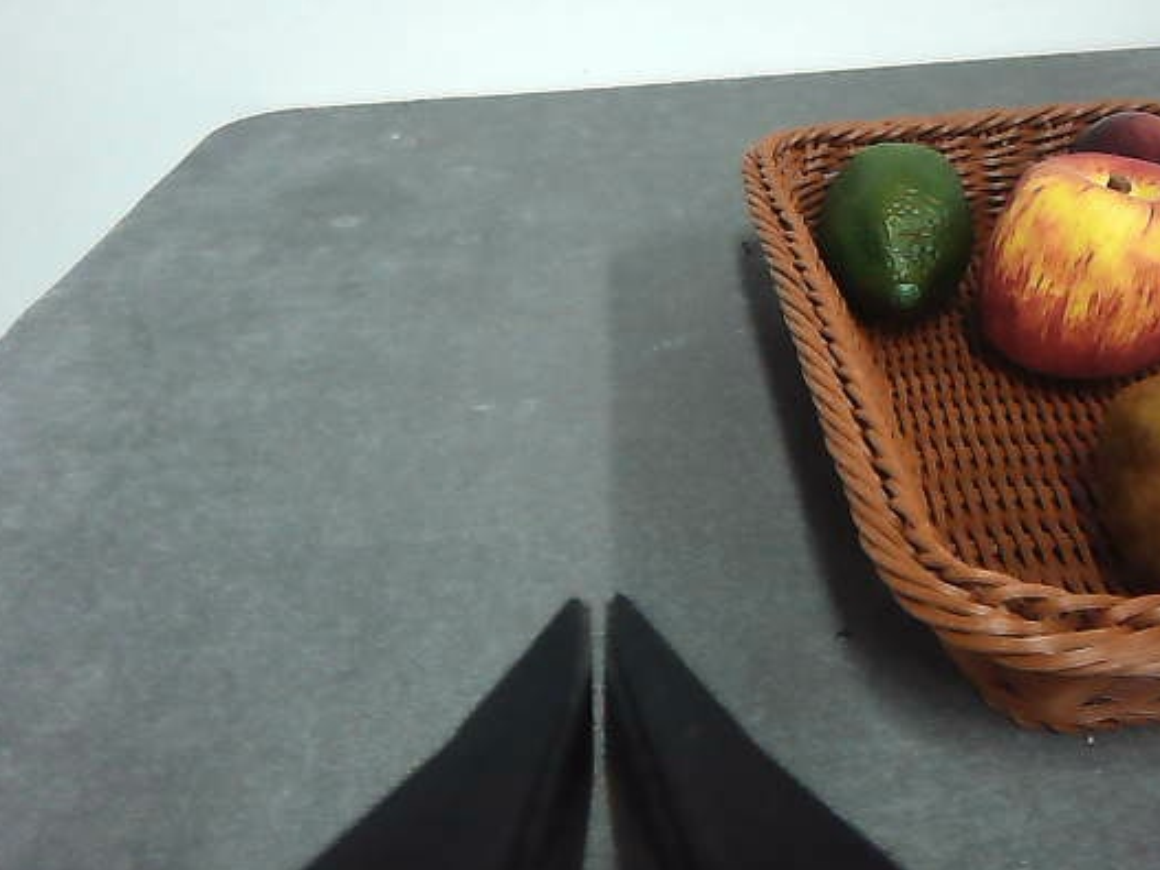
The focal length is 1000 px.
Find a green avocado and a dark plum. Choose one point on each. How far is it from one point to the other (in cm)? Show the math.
Green avocado: pixel (896, 223), depth ≈ 35.3 cm
Dark plum: pixel (1154, 135), depth ≈ 36.5 cm
Difference across the image ≈ 10.2 cm
Depth difference = 36.5 - 35.3 = 1.2 cm
Straight-line distance = sqrt(difference across the image^2 + depth difference^2) = sqrt(10.2^2 + 1.2^2) = 10.3 cm
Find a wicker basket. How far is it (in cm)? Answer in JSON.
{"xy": [892, 496], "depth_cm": 22.7}
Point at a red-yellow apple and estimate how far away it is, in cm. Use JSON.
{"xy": [1101, 263], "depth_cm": 30.3}
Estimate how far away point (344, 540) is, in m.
0.31
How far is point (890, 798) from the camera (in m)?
0.23
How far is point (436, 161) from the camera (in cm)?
60.2
